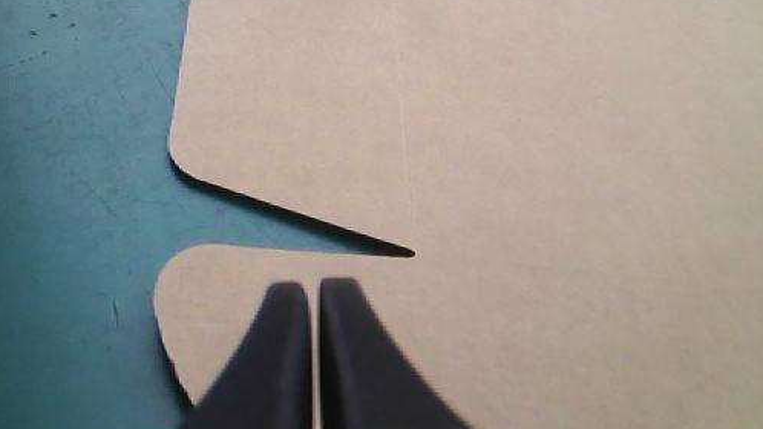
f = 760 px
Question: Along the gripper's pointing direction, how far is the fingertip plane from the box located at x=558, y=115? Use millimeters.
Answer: 226 mm.

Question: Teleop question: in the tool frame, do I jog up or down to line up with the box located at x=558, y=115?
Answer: Down.

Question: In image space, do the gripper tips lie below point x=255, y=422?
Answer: No.

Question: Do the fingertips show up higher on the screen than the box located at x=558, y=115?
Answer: No.

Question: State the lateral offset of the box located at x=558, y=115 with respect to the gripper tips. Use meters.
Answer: Right: 0.115 m.

